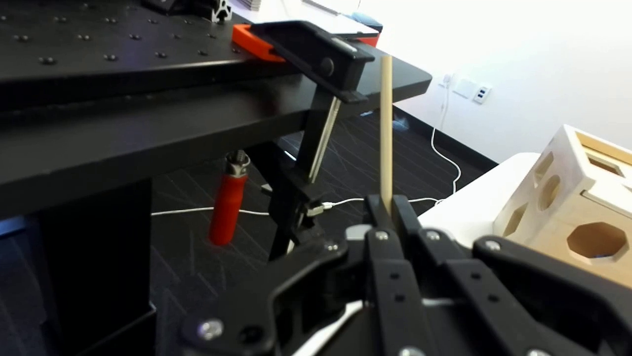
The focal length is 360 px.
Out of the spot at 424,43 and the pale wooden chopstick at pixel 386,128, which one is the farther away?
spot at 424,43
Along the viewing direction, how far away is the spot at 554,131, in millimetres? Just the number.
2462
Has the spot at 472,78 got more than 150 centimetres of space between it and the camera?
Yes.
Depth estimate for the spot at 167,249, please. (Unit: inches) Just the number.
50.9
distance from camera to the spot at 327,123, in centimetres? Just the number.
21.5
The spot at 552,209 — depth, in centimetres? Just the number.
31.2
